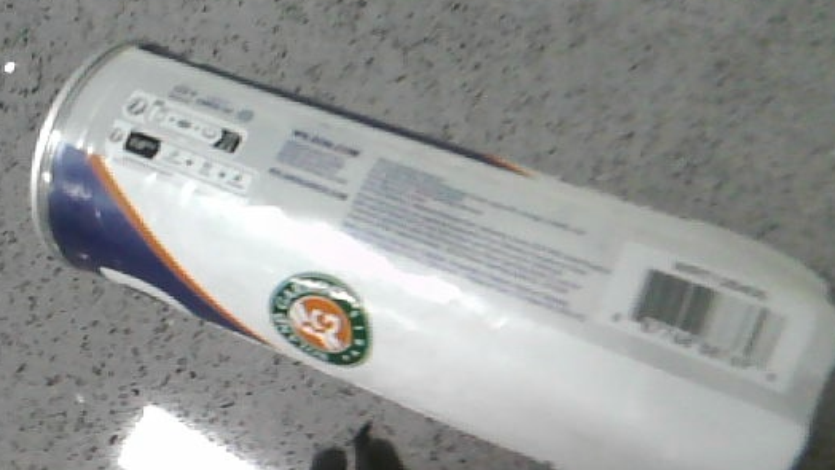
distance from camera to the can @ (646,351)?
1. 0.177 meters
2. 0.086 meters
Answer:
1.
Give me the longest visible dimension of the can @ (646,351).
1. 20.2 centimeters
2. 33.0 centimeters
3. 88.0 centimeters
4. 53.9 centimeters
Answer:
1.
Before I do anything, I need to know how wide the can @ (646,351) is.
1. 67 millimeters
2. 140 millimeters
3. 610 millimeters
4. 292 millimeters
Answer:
1.
